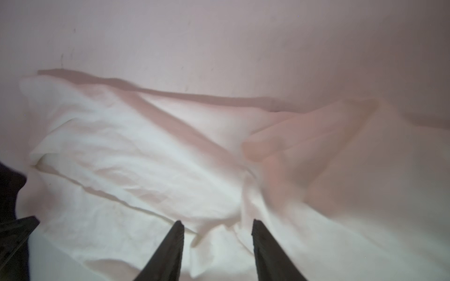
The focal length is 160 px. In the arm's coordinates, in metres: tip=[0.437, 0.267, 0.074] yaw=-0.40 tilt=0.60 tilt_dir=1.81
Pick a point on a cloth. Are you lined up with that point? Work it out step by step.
Cloth: pixel (171, 174)
Spot straight below the gripper: (238, 198)
Gap right in the image ≈ -0.073 m
Gap up in the image ≈ 0.016 m
Image right, in the arm's axes = (cos(yaw), sin(yaw)) = (cos(-0.40), sin(-0.40)) = (0.921, -0.389)
Image up, in the arm's axes = (-sin(yaw), cos(yaw)) = (0.389, 0.921)
Move = gap right · image right + gap up · image up = -0.073 · (0.921, -0.389) + 0.016 · (0.389, 0.921) = (-0.061, 0.043) m
Goal = tip + move = (0.437, 0.267) + (-0.061, 0.043) = (0.376, 0.310) m
Distance to move = √((-0.061)² + 0.043²) = 0.075 m
Lined up (within 0.02 m)? 0.075 ≥ 0.02, so no
